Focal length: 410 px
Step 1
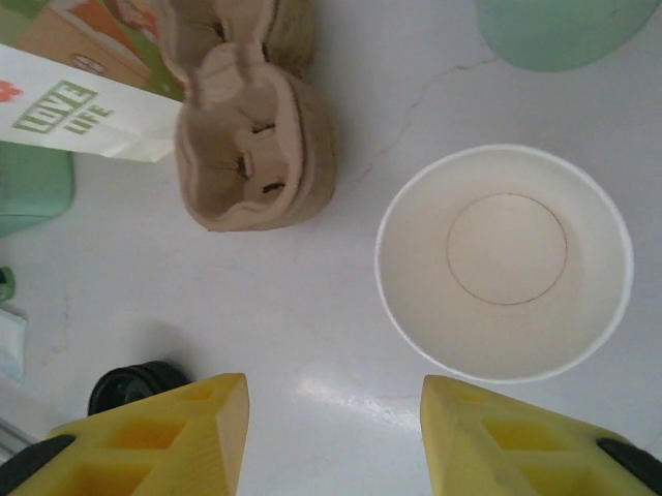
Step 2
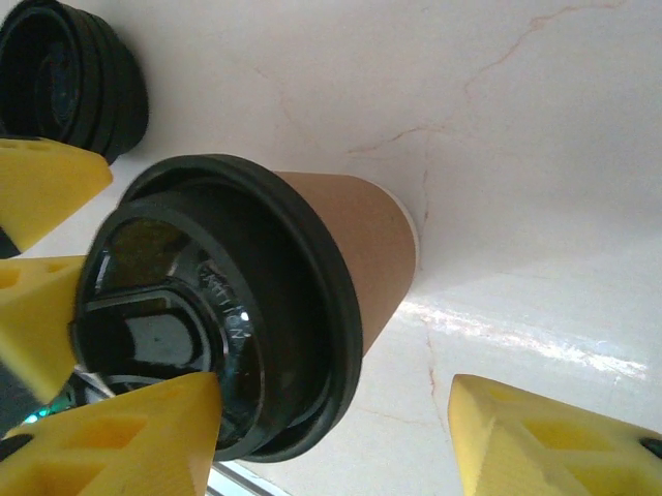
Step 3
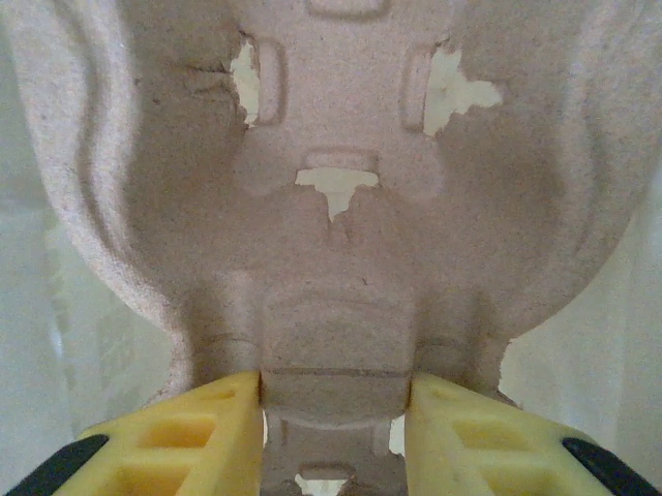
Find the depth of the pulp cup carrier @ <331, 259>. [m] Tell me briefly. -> About 0.081 m from the camera.
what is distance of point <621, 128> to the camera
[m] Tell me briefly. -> 0.067 m or so.
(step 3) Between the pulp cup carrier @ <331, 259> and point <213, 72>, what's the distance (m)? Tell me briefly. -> About 0.045 m apart.
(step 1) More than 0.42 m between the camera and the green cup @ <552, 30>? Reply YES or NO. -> NO.
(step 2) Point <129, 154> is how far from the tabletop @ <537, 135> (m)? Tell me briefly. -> Around 0.236 m, point to point.
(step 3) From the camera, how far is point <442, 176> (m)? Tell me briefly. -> Roughly 0.088 m.
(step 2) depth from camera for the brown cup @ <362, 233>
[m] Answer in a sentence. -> I'd estimate 0.122 m.
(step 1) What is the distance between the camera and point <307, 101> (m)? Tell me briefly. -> Maybe 0.258 m.
